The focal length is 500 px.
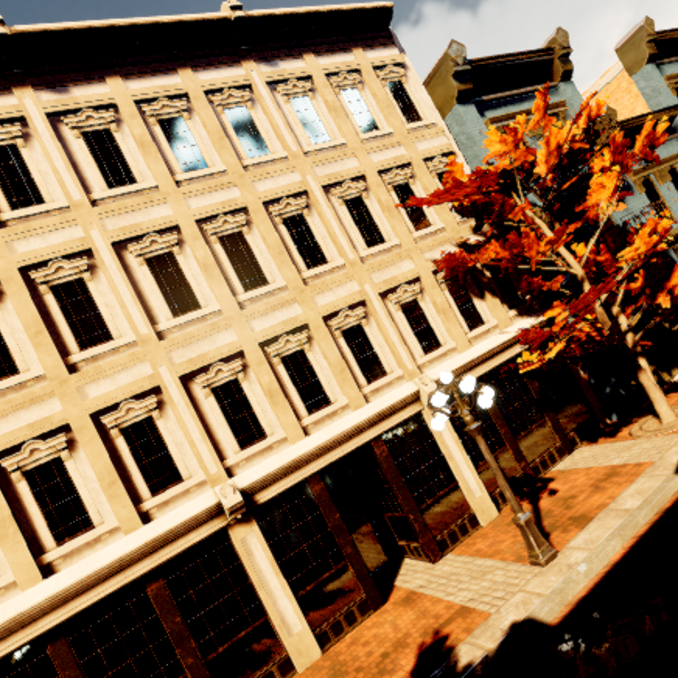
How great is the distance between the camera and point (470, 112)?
14.4 metres

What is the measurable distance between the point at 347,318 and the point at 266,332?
6.60ft

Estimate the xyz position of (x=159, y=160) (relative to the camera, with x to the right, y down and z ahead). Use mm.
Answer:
(-3822, -3793, 11054)

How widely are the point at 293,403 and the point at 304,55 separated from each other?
924 centimetres

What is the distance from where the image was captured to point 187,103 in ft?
39.3

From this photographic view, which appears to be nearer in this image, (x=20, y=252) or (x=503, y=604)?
(x=503, y=604)

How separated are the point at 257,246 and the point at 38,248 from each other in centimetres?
420

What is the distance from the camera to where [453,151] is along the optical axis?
1469 centimetres

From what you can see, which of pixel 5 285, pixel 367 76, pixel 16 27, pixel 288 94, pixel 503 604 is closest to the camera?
pixel 503 604

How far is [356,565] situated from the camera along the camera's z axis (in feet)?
32.5

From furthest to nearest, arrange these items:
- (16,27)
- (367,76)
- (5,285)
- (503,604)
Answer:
(367,76) → (16,27) → (5,285) → (503,604)

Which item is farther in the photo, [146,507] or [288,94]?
[288,94]

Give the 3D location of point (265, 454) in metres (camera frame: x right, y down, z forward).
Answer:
(-1.48, 2.37, 10.09)

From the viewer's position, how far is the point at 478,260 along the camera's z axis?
11091mm

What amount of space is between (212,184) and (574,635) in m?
10.7

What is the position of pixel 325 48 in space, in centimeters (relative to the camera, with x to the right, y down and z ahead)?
(-32, -777, 1380)

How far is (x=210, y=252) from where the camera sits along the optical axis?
1082cm

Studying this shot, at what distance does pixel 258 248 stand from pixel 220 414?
12.8 feet

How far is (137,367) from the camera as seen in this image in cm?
964

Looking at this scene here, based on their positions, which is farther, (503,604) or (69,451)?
(69,451)

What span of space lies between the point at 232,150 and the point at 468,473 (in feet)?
30.6

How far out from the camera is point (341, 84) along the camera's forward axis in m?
13.8

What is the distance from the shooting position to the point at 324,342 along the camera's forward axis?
11.1 m
